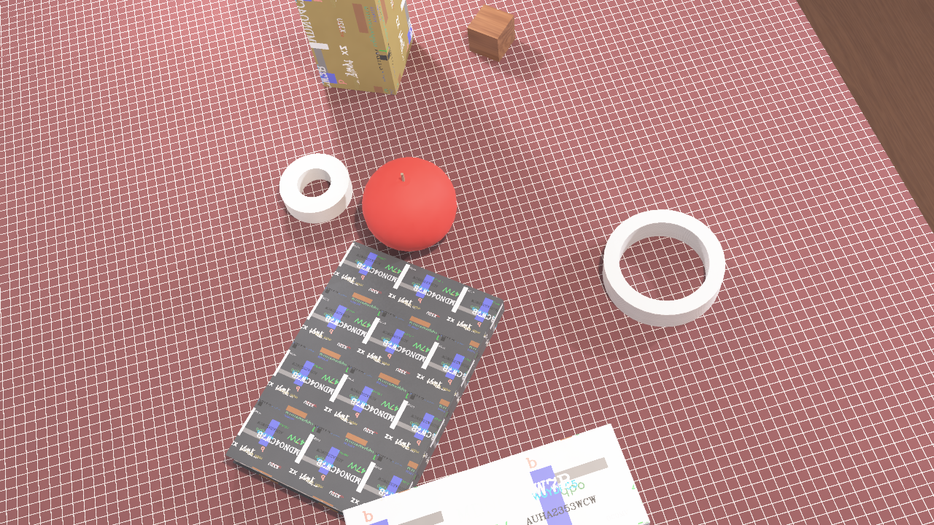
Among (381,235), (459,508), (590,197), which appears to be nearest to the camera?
(459,508)

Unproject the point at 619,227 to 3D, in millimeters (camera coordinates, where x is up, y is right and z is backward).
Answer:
(30, 133, -843)

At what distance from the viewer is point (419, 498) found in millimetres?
555

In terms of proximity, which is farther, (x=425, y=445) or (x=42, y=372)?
(x=42, y=372)

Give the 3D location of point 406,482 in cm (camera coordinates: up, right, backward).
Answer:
(-17.1, -4.7, -75.4)

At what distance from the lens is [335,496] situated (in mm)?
753

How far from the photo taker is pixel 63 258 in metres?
0.903

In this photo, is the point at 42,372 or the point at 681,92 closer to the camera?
the point at 42,372

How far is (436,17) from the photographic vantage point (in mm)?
1007

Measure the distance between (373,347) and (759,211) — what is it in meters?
0.364

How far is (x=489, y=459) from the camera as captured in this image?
30.66 inches

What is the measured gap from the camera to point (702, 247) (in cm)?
83.5

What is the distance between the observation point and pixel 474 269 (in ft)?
2.828

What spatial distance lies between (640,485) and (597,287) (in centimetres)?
17.6

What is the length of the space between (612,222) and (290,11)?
0.422 m

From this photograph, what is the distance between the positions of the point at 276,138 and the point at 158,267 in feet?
0.559

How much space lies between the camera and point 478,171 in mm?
911
